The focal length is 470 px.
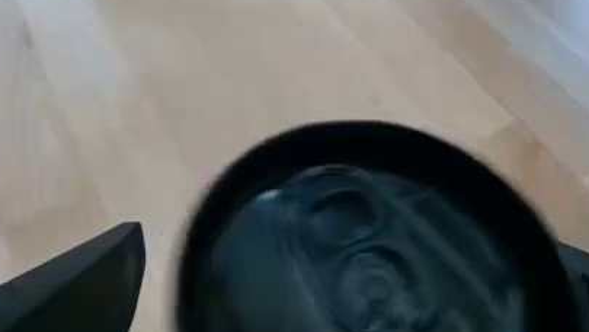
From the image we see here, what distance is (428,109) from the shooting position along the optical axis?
0.949ft

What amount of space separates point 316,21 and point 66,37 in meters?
0.163

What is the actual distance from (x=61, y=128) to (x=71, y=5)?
10.5 centimetres

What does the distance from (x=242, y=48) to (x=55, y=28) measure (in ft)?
0.396

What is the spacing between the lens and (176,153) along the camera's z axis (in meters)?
0.256

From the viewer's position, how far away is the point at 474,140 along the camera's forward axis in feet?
0.916

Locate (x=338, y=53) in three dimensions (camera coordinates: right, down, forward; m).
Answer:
(0.028, -0.073, 0.309)

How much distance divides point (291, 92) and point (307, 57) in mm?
32

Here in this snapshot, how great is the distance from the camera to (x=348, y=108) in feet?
0.932

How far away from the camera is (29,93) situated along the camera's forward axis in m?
0.269

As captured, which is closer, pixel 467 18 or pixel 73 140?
pixel 73 140

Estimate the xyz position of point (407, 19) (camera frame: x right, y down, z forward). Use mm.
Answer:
(78, -101, 333)

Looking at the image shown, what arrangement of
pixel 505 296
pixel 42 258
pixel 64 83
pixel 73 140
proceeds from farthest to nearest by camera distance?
pixel 64 83 → pixel 73 140 → pixel 42 258 → pixel 505 296

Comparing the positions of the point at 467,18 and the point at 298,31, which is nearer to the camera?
the point at 298,31

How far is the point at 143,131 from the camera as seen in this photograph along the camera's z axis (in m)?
0.262

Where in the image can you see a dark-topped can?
(374, 273)

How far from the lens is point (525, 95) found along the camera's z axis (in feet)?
0.996

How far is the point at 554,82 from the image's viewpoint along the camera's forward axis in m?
0.313
